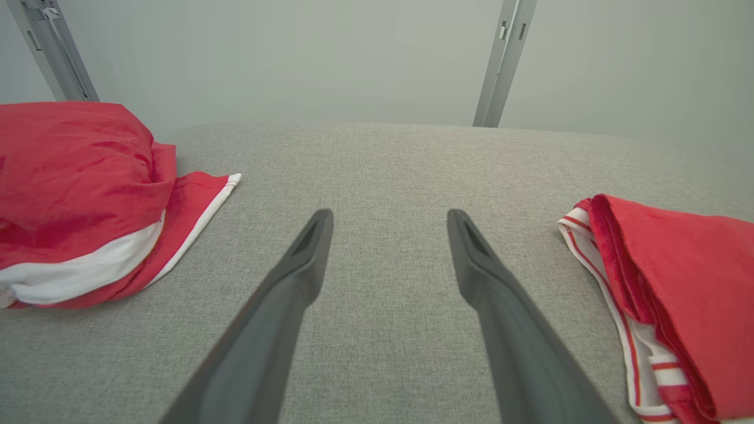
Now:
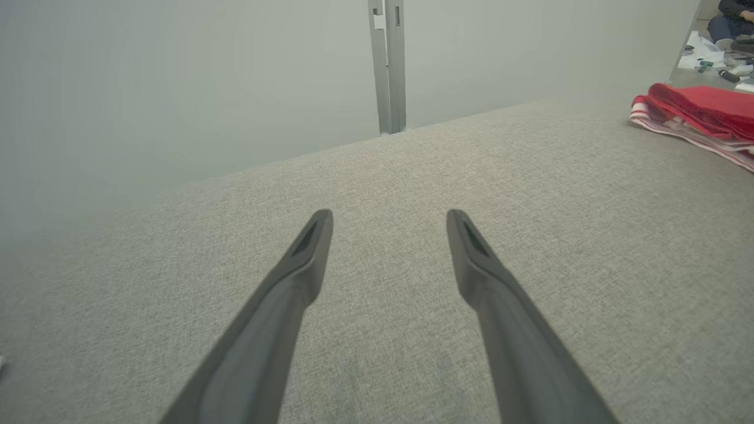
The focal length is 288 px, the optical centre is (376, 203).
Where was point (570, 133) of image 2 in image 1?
[644, 165]
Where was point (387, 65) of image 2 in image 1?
[498, 72]
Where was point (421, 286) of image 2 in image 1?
[496, 215]
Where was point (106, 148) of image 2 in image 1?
[262, 80]
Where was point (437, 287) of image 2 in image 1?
[507, 219]
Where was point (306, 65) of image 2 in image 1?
[430, 55]
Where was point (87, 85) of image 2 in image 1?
[267, 29]
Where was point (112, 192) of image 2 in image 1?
[253, 115]
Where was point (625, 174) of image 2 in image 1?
[676, 203]
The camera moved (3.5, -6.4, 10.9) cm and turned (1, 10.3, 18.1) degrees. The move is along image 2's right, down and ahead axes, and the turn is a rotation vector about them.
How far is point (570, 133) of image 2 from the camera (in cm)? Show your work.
Same point in image 1: (644, 165)
Lens distortion: too large to triangulate
Depth by eye ≈ 33.2 cm
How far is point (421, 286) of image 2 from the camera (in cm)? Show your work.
Same point in image 1: (496, 215)
Lens distortion: small
With the camera's turn undone = (496, 215) rotated by (-1, -10.3, -18.1) degrees = (438, 191)
Disparity in y = 191 - 286 = -95 px
Pixels from centre = 191 - 203 = -12 px
Depth = (focal length · move down - pixels from centre · move ahead) / disparity = (288 · (-6.4) - (-12) · 10.9) / (-95) = (-1843.2 - (-130.8)) / (-95) = -1712.4 / (-95) = 18.0 cm
